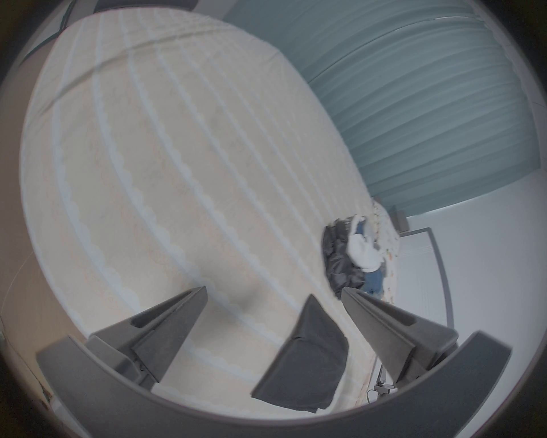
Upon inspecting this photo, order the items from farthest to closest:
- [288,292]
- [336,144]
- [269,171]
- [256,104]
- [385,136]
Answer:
[385,136]
[336,144]
[256,104]
[269,171]
[288,292]

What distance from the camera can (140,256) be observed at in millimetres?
128

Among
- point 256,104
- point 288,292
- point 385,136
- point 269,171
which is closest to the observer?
point 288,292

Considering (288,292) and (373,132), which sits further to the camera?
(373,132)

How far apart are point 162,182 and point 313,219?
1.102 ft

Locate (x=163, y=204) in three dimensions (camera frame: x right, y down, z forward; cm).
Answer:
(-13.8, -1.8, 16.0)

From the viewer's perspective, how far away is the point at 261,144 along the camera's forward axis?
1.029 ft

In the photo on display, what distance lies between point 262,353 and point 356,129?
1.617 meters

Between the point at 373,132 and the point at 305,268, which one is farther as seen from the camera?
the point at 373,132

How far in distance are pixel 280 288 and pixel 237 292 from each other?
8.7 cm

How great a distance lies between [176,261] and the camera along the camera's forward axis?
157mm

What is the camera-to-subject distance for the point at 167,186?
0.167m

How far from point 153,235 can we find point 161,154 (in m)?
0.112

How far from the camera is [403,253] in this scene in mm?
941

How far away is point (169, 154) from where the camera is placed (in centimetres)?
17.5

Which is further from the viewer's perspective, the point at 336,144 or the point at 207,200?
the point at 336,144

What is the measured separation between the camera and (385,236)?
0.793m

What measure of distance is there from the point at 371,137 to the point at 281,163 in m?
1.318

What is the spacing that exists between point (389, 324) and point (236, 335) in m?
0.209

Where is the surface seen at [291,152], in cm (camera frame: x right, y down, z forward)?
(5.1, -18.5, 39.0)

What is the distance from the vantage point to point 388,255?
701 mm

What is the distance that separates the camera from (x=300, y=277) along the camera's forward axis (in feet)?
0.978

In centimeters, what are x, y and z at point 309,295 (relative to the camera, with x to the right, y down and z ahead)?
(8.1, 16.8, 30.0)
